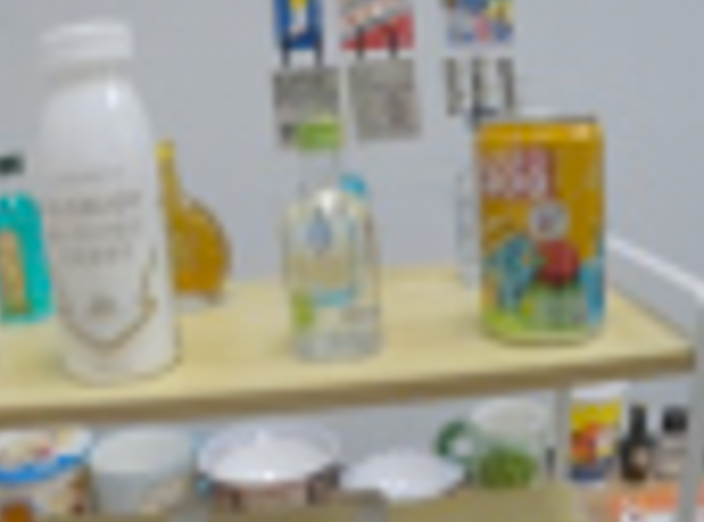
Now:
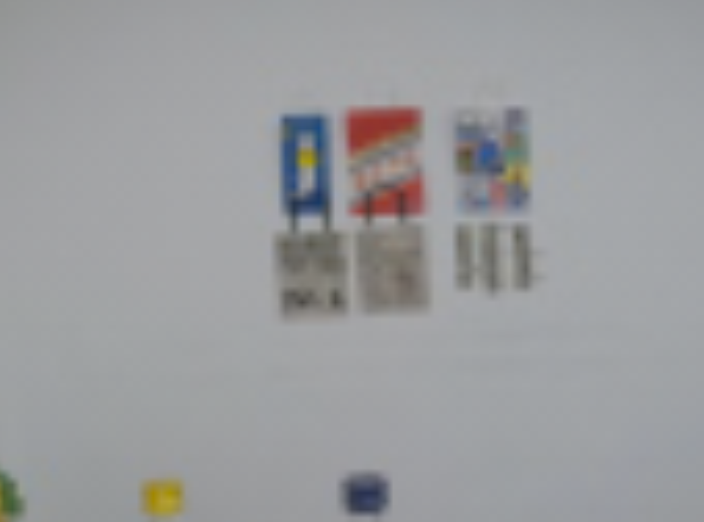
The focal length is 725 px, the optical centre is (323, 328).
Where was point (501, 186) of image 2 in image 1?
[485, 21]
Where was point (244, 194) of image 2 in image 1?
[237, 35]
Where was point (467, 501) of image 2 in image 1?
hidden
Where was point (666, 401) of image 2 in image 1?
[649, 227]
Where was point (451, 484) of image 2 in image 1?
hidden
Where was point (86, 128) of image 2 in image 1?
out of view
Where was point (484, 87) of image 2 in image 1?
out of view
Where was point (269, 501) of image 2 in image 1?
hidden
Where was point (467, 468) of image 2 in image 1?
hidden
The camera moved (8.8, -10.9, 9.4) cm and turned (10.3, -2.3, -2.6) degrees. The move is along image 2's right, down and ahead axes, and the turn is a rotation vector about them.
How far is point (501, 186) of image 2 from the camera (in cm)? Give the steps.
In image 1: (485, 21)
Lens distortion: too large to triangulate
Estimated depth ≈ 193.2 cm
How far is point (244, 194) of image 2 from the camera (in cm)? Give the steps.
In image 1: (237, 35)
Lens distortion: too large to triangulate
Estimated depth ≈ 197.4 cm
